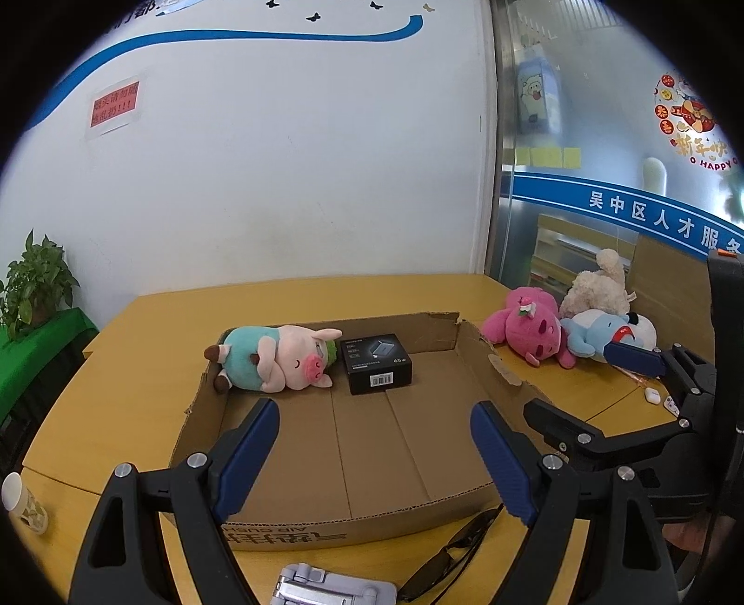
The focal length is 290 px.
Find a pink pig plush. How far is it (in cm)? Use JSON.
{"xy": [275, 359], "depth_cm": 37.4}
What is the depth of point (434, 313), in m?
0.51
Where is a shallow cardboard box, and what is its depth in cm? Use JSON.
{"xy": [298, 535], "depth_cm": 17.1}
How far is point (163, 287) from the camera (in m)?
0.77
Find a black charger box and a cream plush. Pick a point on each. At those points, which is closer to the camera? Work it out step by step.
Black charger box: at (377, 363), depth ≈ 41.5 cm
Cream plush: at (600, 289), depth ≈ 47.9 cm
Depths: 41.5 < 47.9
Closer: black charger box
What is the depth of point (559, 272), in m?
0.77
